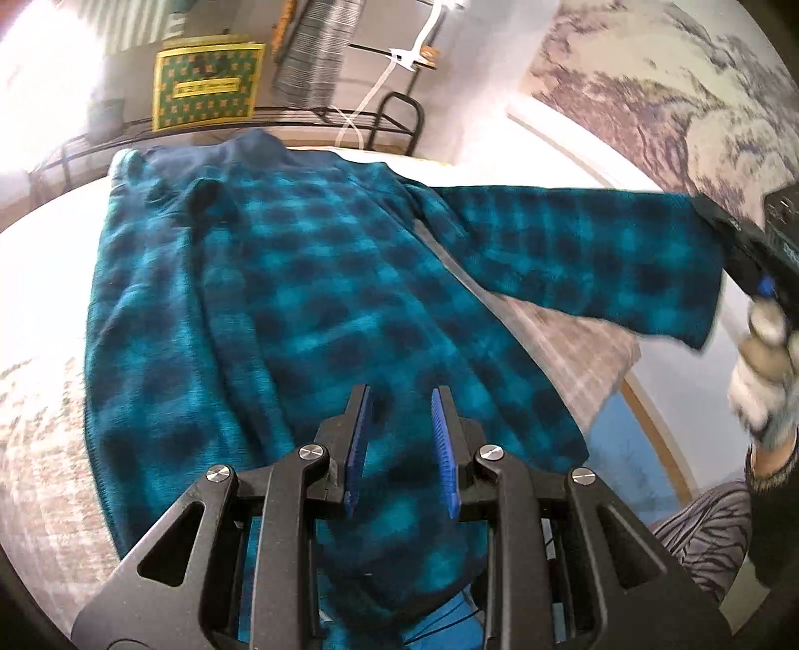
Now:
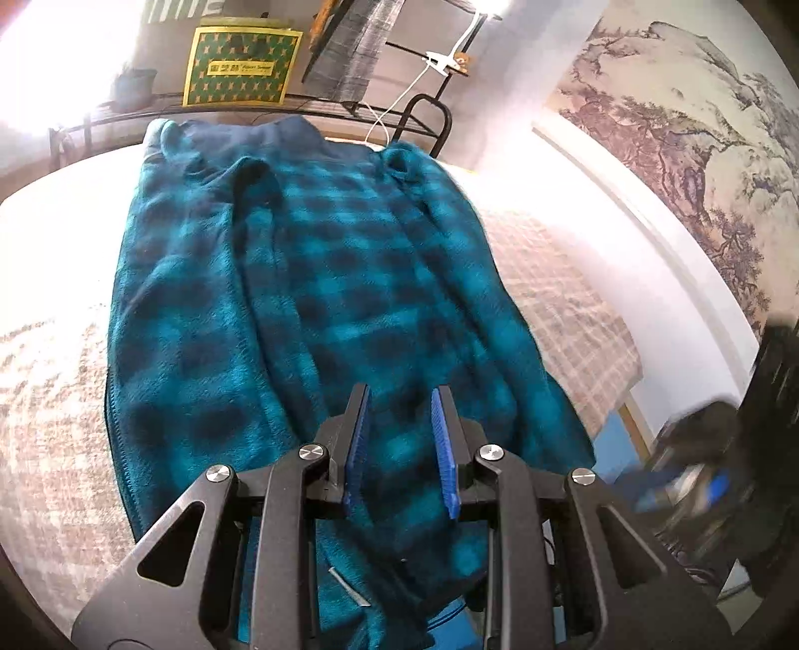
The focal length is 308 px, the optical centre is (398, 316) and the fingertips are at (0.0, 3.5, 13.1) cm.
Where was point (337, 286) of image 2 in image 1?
[295, 297]
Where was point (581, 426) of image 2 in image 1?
[572, 420]
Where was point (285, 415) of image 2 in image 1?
[242, 432]
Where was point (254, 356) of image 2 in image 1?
[210, 376]
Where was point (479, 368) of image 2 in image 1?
[449, 369]
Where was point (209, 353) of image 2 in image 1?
[171, 377]
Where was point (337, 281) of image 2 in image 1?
[295, 292]
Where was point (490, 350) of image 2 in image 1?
[463, 348]
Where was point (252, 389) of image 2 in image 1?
[209, 409]
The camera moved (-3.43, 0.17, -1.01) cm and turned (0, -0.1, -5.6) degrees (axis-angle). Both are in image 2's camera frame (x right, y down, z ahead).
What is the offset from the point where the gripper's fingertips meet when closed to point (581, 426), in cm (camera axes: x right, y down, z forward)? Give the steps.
In image 1: (572, 420)
Lens distortion: too large to triangulate
Estimated depth ≈ 26.7 cm
Right of the camera ≈ 19.3 cm
Down from the camera ≈ 11.5 cm
Offset = (right, down, depth) - fingertips = (19.3, 11.5, 26.7) - (0.0, 3.5, 13.1) = (19.3, 8.0, 13.6) cm
If I closed now, would that point be between the fingertips? no
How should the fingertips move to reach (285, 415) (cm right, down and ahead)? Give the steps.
In image 1: (242, 432)
Lens distortion: too large to triangulate
Estimated depth ≈ 17.4 cm
Right of the camera ≈ -6.9 cm
Down from the camera ≈ 6.1 cm
Offset = (right, down, depth) - fingertips = (-6.9, 6.1, 17.4) - (0.0, 3.5, 13.1) = (-6.9, 2.6, 4.3) cm
If I closed now, would that point be between the fingertips? no
